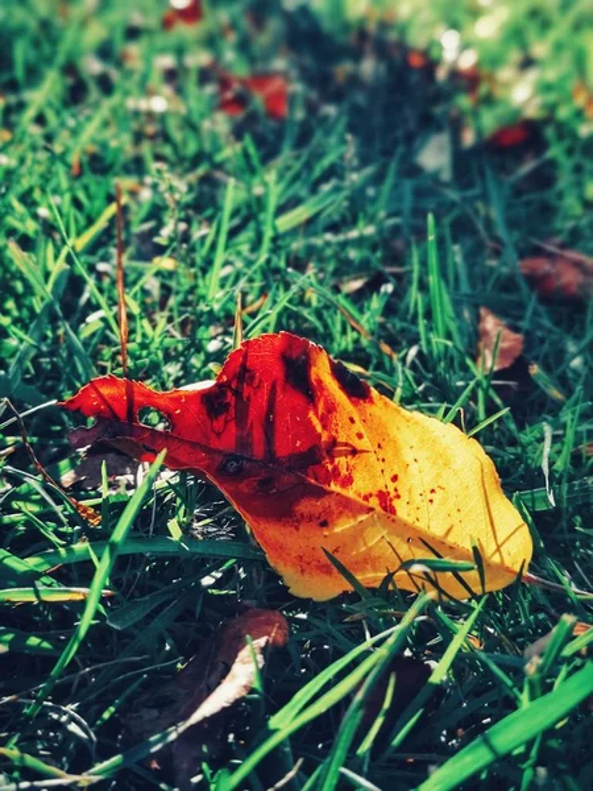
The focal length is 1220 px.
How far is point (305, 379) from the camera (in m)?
0.209
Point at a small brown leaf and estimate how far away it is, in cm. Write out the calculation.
Pixel: (208, 690)
Edge pixels: (156, 765), (273, 611)
Apparent size = sqrt((273 - 156)^2 + (765 - 611)^2) = 193 px
Physical size ≈ 3.1 cm
Depth = focal length * physical size / apparent size = 1220 * 3.1 / 193 = 19.6 cm
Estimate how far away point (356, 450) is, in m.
0.209
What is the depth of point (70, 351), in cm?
24.4
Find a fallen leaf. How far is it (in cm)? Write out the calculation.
Pixel: (327, 471)
Edge pixels: (94, 380), (529, 554)
Apparent size = sqrt((529 - 94)^2 + (554 - 380)^2) = 469 px
Physical size ≈ 8.0 cm
Depth = focal length * physical size / apparent size = 1220 * 8.0 / 469 = 20.8 cm
